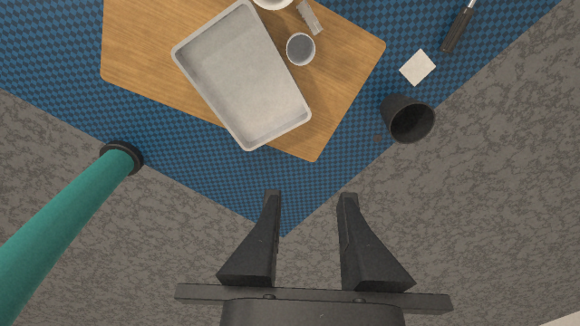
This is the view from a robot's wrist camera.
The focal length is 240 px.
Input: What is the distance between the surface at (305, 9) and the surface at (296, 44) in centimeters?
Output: 6.6
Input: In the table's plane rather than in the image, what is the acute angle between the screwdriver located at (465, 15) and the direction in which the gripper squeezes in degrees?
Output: 77
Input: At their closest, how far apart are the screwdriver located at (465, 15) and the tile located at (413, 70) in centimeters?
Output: 2.0
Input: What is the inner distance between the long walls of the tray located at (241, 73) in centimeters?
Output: 15.7
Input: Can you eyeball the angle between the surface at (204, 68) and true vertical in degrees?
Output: 90
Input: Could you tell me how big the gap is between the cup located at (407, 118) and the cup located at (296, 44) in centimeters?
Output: 17.8
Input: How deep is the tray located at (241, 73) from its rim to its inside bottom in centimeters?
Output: 3.1
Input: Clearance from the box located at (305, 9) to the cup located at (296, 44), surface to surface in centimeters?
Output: 0.7
